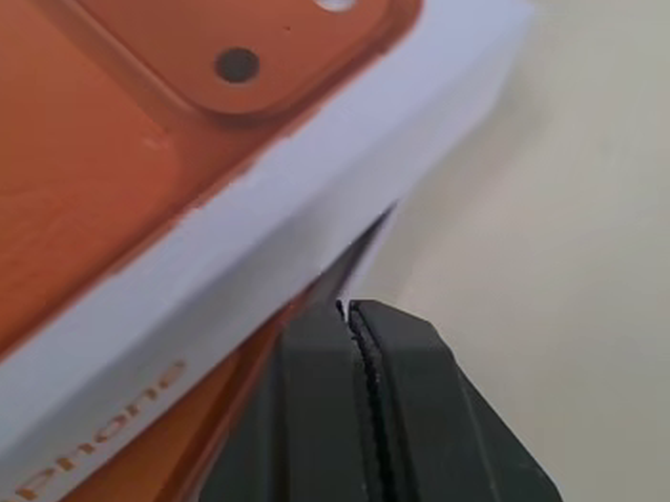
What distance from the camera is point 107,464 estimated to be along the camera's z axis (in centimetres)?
10.9

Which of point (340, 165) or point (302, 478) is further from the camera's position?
point (340, 165)

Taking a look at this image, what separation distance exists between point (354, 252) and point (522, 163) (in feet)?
0.14

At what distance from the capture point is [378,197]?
123 mm

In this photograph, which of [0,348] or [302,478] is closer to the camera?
[302,478]

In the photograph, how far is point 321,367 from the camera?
7.4 centimetres

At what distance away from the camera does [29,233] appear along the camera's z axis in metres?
0.10

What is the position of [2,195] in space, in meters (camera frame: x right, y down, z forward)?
(-0.044, -0.007, 0.097)

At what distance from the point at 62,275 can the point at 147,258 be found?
0.01 m

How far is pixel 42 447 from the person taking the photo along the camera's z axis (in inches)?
3.55

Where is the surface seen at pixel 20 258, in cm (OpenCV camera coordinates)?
(-4.0, 0.1, 9.4)

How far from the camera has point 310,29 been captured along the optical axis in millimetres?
113

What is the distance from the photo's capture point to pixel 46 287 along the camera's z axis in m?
0.09

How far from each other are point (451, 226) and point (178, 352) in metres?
0.06

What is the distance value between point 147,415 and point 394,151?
54 millimetres

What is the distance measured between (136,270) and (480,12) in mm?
67

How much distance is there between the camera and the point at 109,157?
10.1 centimetres

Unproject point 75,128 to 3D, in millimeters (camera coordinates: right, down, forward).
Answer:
(-36, -17, 102)

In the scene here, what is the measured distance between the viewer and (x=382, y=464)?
0.218 feet

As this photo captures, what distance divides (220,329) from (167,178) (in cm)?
2.3

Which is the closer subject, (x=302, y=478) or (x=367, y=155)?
(x=302, y=478)
